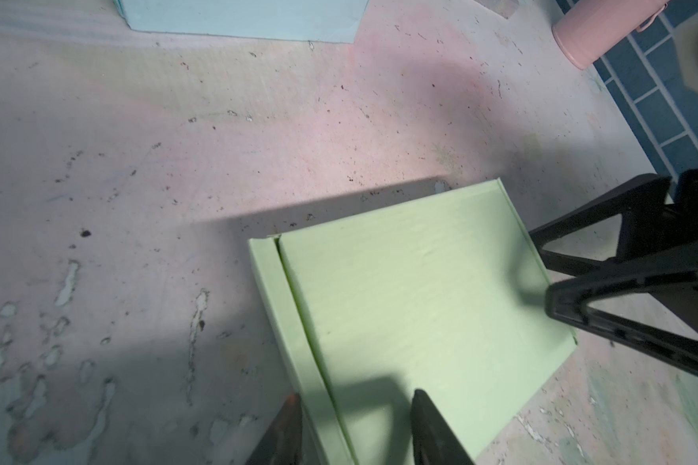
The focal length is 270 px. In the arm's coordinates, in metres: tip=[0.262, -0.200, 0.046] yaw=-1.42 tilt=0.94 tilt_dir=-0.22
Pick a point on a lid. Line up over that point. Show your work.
Lid: pixel (418, 299)
Where the gripper would land: (353, 404)
Gap right in the image: about 0.030 m
Gap up in the image: about 0.037 m
Image right, in the arm's axes = (cos(yaw), sin(yaw)) = (cos(-1.42), sin(-1.42)) = (0.150, -0.989)
Image up, in the arm's axes = (-sin(yaw), cos(yaw)) = (0.989, 0.150)
Move = gap right * image right + gap up * image up = 0.030 * (0.150, -0.989) + 0.037 * (0.989, 0.150) = (0.041, -0.024) m
New position = tip + move = (0.262, -0.200) + (0.041, -0.024) = (0.303, -0.224) m
Distance to move = sqrt(0.041^2 + (-0.024)^2) = 0.048 m
Lined up to begin with (within 0.02 m)? 0.048 >= 0.02, so no
